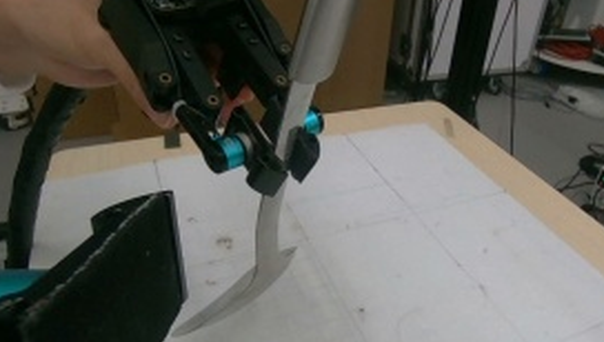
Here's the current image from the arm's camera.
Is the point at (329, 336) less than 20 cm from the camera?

nope

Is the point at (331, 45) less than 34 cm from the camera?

yep

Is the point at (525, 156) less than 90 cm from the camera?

nope

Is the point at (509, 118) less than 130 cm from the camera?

nope

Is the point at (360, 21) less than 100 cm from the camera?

nope

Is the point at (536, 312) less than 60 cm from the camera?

yep

